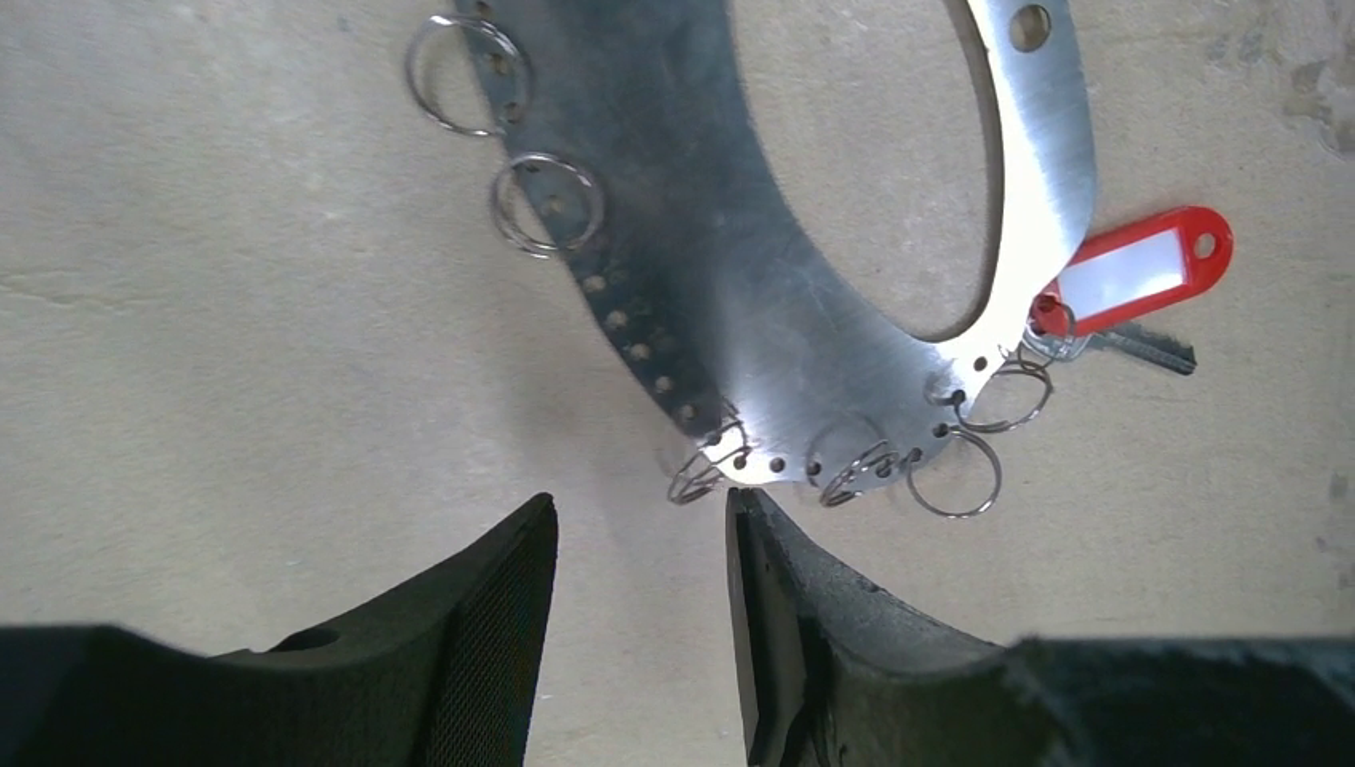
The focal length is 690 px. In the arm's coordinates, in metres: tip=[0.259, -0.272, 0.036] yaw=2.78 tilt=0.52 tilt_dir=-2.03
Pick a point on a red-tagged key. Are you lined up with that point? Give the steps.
Red-tagged key: at (1154, 262)
Spot straight below the gripper: (650, 451)
Offset right in the image ≈ 0.123 m
Offset up in the image ≈ 0.048 m
Image right, in the arm's axes = (cos(yaw), sin(yaw)) = (cos(2.78), sin(2.78)) = (-0.935, 0.354)
Image up, in the arm's axes = (-sin(yaw), cos(yaw)) = (-0.354, -0.935)
Move = offset right · image right + offset up · image up = 0.123 · (-0.935, 0.354) + 0.048 · (-0.354, -0.935) = (-0.132, -0.001) m
Goal = tip + move = (0.259, -0.272) + (-0.132, -0.001) = (0.127, -0.273) m
Distance to move = √((-0.132)² + (-0.001)²) = 0.132 m
Lined up (within 0.02 m)? 0.132 ≥ 0.02, so no
